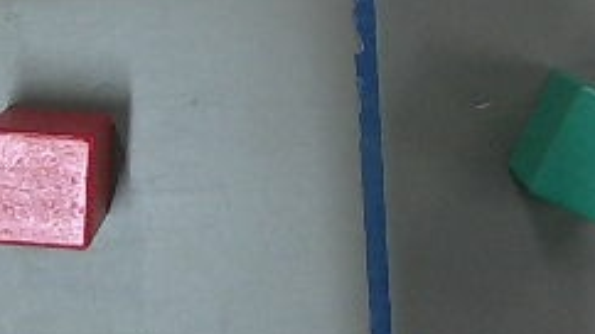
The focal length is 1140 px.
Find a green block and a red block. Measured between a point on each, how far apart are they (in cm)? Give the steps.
Green block: pixel (591, 155), depth ≈ 46.9 cm
Red block: pixel (45, 160), depth ≈ 47.5 cm
Offset in the image plane ≈ 22.6 cm
Depth offset = 47.5 − 46.9 = 0.6 cm
Total distance = √(offset in the image plane² + depth offset²) = √(22.6² + 0.6²) = 22.6 cm
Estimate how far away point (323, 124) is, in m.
0.523
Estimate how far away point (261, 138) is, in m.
0.525
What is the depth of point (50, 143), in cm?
47.5
